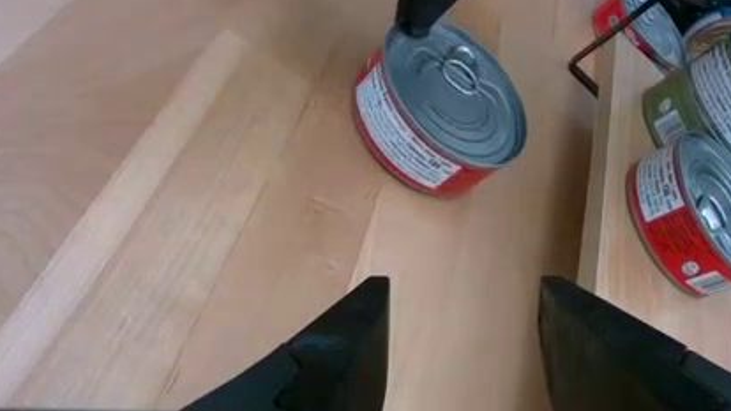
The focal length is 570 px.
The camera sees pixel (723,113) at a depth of 30 cm.
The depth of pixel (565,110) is 38 cm.
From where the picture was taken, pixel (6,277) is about 17 cm away.
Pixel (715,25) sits 47 cm from the camera.
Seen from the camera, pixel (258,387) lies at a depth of 6 cm.
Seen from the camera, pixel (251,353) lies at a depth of 20 cm.
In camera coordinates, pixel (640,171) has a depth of 29 cm.
